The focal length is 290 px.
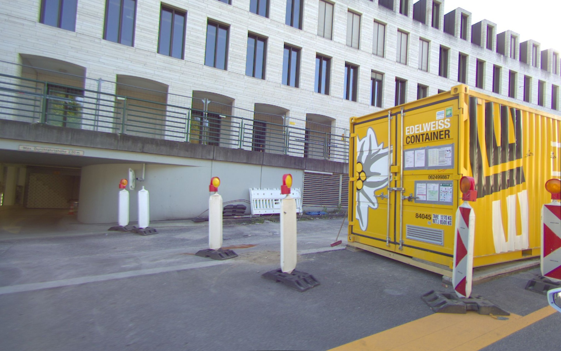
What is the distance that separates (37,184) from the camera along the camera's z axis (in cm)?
2202

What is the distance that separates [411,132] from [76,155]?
30.4ft

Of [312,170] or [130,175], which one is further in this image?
[312,170]

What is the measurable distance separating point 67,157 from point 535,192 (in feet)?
41.1

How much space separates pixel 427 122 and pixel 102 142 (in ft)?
29.3

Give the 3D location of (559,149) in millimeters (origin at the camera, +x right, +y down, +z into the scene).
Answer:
(5578, -533, 5792)

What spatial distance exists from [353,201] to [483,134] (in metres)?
2.59

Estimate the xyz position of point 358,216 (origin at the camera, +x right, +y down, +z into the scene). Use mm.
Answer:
(1588, 769, 5984)

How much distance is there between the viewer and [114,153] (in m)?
9.04

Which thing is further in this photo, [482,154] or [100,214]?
[100,214]

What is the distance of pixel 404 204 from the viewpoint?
5060mm

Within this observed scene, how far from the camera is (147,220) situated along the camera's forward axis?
28.3 ft

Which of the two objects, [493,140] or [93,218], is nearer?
[493,140]

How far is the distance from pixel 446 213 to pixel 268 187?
783 centimetres

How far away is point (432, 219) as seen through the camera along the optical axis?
14.7 feet

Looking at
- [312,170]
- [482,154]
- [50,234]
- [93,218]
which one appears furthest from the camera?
[312,170]

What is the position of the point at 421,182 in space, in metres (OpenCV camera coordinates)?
(2.30, 0.08, 4.75)

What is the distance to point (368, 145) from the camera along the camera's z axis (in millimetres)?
5864

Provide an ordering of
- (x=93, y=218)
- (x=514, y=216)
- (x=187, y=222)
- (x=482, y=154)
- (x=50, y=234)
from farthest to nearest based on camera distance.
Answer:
(x=93, y=218)
(x=187, y=222)
(x=50, y=234)
(x=514, y=216)
(x=482, y=154)

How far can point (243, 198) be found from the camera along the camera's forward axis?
11.1 m

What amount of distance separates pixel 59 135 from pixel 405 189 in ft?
30.5

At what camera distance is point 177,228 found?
8886 mm

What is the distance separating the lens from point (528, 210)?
17.0 feet
